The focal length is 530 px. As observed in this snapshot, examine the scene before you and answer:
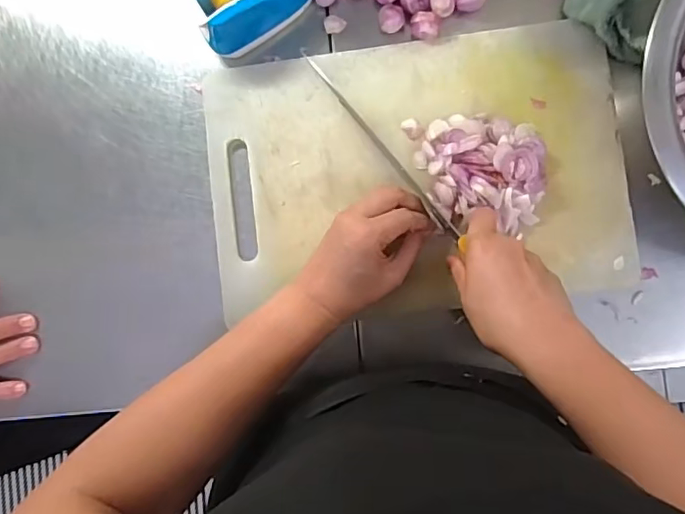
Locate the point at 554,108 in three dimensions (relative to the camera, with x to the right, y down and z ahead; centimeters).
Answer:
(20.3, -14.2, 49.0)

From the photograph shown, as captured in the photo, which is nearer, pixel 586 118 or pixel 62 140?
pixel 586 118

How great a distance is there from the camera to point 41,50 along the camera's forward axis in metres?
0.54

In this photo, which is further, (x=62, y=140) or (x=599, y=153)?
(x=62, y=140)

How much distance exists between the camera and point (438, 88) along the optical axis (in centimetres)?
49.6

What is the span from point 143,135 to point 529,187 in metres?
0.39

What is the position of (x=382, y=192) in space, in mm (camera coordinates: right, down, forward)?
(35, -56, 451)

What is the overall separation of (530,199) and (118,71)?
430mm

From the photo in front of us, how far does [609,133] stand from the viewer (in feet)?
1.59

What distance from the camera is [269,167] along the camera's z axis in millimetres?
514

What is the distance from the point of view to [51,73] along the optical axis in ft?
1.78

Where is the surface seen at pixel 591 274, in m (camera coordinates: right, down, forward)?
(0.229, 0.016, 0.482)

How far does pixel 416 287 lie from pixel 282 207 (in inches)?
5.99

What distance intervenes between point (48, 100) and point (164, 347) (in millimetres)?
283

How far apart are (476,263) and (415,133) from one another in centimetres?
15.0

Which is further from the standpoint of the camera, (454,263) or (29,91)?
(29,91)

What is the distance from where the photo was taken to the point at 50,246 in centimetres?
55.7

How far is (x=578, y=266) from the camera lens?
1.575 ft

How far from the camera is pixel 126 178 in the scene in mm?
537

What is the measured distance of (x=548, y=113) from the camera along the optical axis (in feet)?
1.61

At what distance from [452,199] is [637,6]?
0.766 feet
